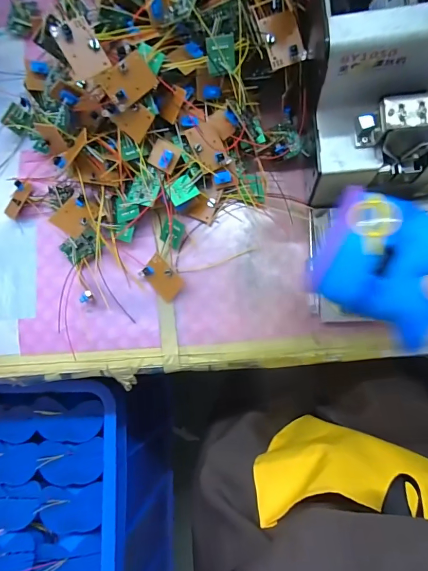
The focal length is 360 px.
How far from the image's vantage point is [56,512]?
48.6cm

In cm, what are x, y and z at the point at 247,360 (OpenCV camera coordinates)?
(3.4, 7.5, 35.7)

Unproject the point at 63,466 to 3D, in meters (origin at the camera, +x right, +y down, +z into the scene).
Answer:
(-0.209, 0.251, 0.495)

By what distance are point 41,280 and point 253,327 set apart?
0.755ft

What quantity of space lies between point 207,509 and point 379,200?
1.211ft

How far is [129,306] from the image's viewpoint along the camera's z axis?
36.9 centimetres

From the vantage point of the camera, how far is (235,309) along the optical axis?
35.4 centimetres

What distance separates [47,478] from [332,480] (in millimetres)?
382

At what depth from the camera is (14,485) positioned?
49.9 cm

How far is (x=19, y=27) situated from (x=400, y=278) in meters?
0.50

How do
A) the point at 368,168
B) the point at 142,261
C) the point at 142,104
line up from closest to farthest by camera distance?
the point at 368,168 → the point at 142,104 → the point at 142,261

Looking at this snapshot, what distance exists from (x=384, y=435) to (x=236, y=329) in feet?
0.68

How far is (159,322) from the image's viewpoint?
36.6cm

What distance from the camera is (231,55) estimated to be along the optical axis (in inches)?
12.34

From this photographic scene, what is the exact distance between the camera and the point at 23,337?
1.237ft

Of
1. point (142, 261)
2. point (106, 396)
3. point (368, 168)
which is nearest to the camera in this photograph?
point (368, 168)

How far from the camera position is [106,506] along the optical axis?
463 millimetres

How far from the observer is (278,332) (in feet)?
1.15

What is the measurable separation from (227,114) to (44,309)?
0.889 ft

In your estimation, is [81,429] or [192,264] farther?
[81,429]

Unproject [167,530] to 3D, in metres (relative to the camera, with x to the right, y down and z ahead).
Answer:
(-0.096, 0.503, 0.734)

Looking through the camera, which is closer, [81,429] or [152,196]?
[152,196]

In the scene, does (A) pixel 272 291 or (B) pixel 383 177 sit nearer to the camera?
(B) pixel 383 177
